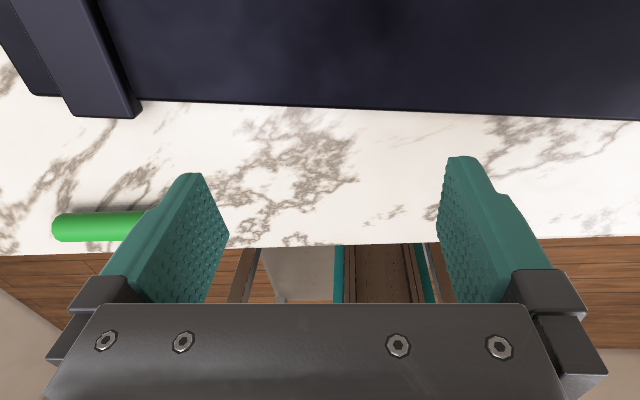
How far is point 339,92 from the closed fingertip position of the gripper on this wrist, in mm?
118

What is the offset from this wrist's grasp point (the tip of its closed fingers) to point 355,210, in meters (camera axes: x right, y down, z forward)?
(0.034, 0.010, 0.181)

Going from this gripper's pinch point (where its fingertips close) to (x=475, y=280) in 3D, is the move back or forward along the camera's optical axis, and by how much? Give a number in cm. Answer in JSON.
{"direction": "back", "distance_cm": 4.3}

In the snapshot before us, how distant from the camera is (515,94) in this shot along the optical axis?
0.699ft

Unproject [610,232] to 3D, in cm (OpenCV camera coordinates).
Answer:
(29.0, 3.2, 31.0)

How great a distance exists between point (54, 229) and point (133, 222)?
0.09 metres

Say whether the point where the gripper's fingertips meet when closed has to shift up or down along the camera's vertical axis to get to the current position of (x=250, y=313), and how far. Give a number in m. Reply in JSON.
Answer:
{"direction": "down", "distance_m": 0.024}

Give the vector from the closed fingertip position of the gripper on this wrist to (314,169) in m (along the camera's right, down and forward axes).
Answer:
(-0.007, -0.028, 0.150)

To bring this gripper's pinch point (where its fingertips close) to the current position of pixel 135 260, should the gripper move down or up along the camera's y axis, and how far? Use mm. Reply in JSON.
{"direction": "down", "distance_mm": 18}

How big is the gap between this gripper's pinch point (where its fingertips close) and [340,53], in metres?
0.12

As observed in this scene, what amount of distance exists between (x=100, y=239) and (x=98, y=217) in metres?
0.02

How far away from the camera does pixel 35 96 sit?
0.25 meters

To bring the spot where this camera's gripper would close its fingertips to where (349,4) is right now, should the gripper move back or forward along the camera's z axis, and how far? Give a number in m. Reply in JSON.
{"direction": "forward", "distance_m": 0.053}

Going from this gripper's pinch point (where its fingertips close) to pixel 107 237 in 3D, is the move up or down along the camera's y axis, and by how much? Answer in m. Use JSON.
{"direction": "down", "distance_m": 0.038}

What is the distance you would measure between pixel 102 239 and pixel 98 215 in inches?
0.99

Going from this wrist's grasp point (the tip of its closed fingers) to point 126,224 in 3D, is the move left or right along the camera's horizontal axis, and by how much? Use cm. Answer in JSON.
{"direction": "left", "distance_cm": 19.5}

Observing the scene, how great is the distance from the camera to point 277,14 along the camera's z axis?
0.19 m

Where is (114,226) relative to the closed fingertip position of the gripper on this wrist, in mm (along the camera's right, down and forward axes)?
(-208, 26, 180)

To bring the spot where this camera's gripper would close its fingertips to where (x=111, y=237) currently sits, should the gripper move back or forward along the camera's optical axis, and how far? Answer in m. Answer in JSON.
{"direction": "forward", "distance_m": 0.184}

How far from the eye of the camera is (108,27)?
201 mm
